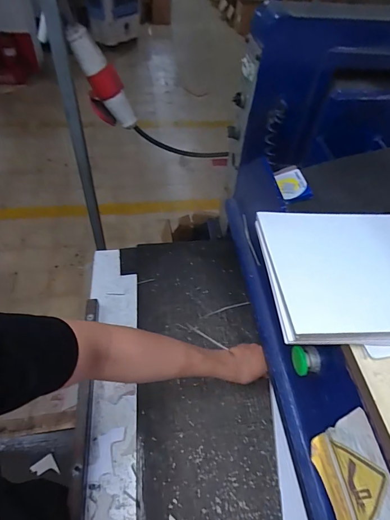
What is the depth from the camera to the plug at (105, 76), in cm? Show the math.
Opposite edges: (81, 24), (123, 127)
Physical size across the view ≈ 24.6 cm
Size in pixels = √((123 - 81)² + (127 - 24)²) = 111 px
Focal length ≈ 340 px
Depth = focal length · physical size / size in pixels = 340 · 24.6 / 111 = 75.4 cm
